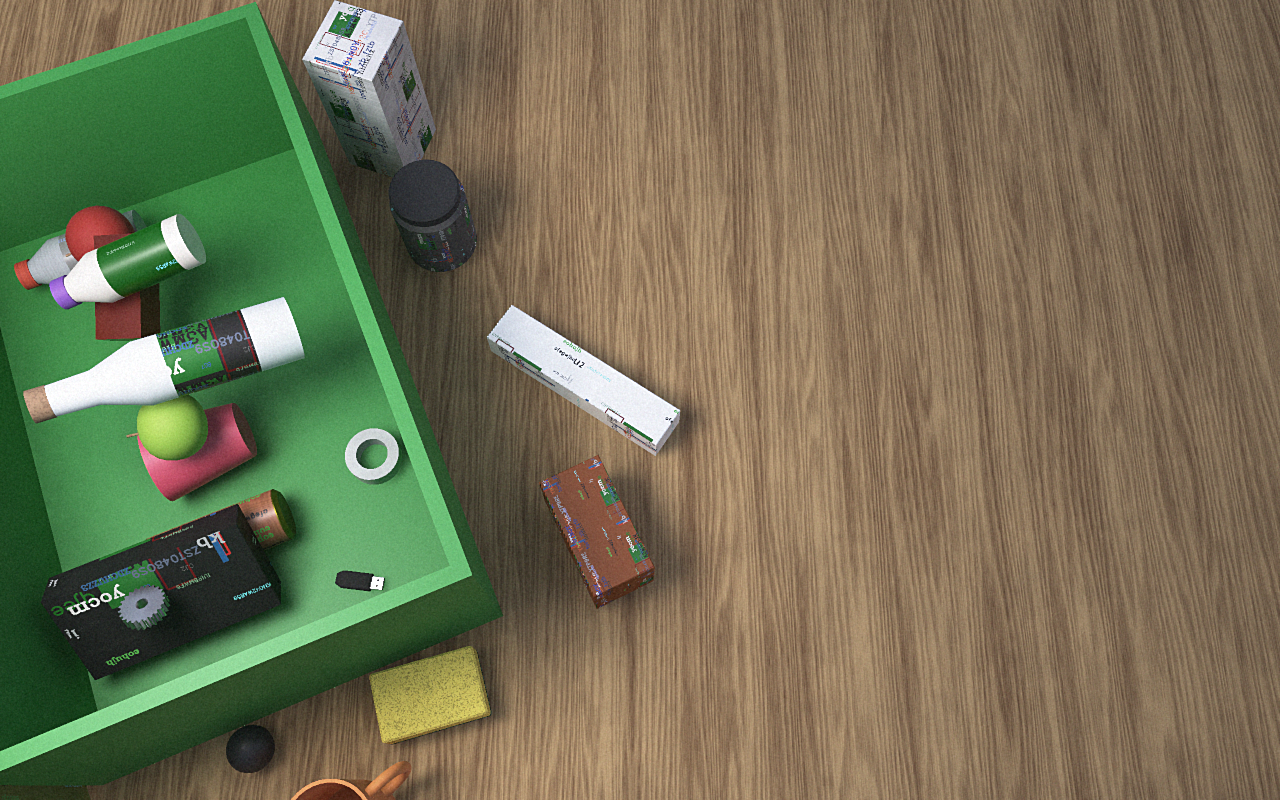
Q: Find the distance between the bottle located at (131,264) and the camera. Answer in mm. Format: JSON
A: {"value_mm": 1012}
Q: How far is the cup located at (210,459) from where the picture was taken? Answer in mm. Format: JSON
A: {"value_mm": 1063}
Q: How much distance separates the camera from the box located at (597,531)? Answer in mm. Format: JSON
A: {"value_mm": 1033}
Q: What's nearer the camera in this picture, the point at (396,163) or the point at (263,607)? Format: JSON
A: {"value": "point at (263,607)"}
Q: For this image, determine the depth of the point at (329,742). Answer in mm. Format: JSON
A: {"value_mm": 1038}
